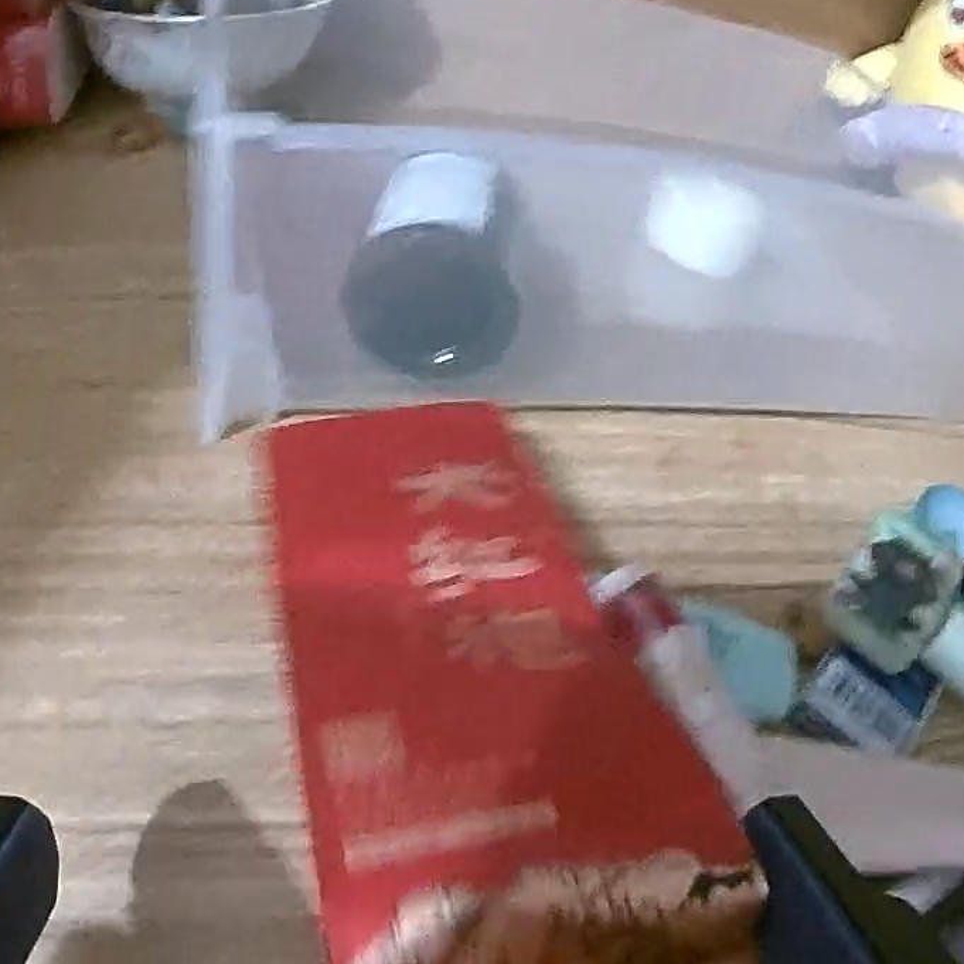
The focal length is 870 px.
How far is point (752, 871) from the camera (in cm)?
9.8
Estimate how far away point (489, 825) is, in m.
0.106
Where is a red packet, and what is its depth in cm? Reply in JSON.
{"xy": [534, 861], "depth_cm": 10.1}
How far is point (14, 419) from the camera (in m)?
0.192
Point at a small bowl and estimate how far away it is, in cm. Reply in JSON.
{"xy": [273, 4], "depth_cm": 24.7}
